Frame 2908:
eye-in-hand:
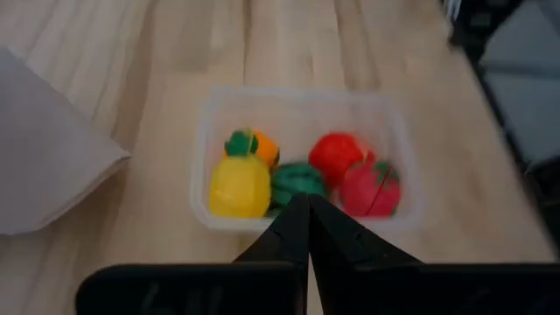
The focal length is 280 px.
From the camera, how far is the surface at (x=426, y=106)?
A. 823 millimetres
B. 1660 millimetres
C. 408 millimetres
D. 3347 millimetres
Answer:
C. 408 millimetres
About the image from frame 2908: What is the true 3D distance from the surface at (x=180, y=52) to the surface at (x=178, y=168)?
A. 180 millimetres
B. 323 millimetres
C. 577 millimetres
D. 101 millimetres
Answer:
A. 180 millimetres
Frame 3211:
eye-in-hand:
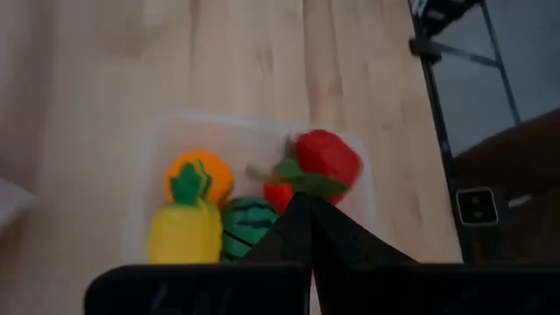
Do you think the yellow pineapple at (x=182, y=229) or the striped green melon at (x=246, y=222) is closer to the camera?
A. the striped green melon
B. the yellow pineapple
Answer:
B. the yellow pineapple
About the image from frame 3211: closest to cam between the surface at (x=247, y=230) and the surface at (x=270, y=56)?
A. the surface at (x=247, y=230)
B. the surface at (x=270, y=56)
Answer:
A. the surface at (x=247, y=230)
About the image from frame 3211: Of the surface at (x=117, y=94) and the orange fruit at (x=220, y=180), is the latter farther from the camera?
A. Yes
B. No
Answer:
B. No
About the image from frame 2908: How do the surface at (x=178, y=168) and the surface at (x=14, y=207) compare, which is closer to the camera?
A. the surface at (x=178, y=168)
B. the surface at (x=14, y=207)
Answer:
B. the surface at (x=14, y=207)
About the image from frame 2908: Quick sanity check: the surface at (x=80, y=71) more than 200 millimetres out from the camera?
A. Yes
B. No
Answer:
A. Yes
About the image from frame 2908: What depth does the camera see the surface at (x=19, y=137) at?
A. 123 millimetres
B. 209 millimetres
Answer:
B. 209 millimetres
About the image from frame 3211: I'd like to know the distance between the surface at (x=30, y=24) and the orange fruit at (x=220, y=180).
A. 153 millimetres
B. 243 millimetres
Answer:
B. 243 millimetres
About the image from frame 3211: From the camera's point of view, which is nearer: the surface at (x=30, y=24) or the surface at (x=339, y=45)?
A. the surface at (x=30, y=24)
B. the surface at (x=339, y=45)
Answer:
A. the surface at (x=30, y=24)
